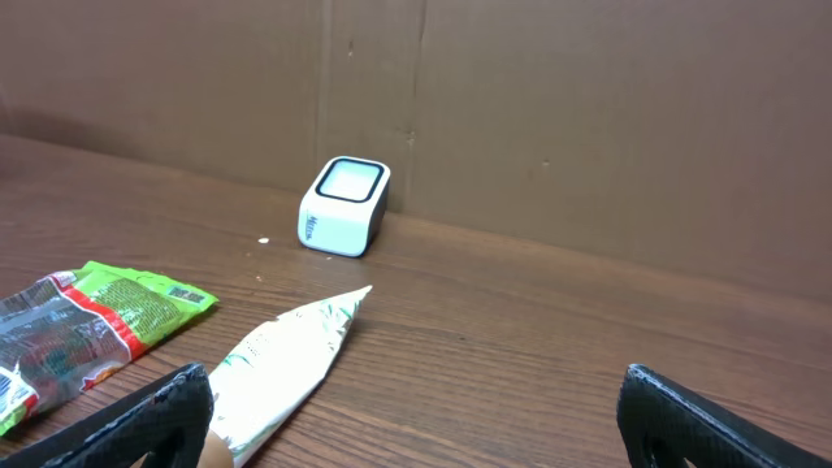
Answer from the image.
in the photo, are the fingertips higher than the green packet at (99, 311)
No.

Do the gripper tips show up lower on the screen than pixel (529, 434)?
No.

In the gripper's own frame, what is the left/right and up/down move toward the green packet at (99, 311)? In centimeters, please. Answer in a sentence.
It's 24.7 centimeters left and 12.1 centimeters down in the gripper's frame.

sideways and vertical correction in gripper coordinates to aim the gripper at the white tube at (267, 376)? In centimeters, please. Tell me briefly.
Shift 10.1 centimeters left and 13.9 centimeters down.

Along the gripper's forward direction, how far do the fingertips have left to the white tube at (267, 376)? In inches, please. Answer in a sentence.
The remaining forward travel before the fingers are even with the white tube at (267, 376) is 5.9 inches.

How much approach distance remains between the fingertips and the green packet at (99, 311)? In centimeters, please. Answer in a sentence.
The fingertips would draw even with the green packet at (99, 311) after a forward move of 19.9 centimeters.

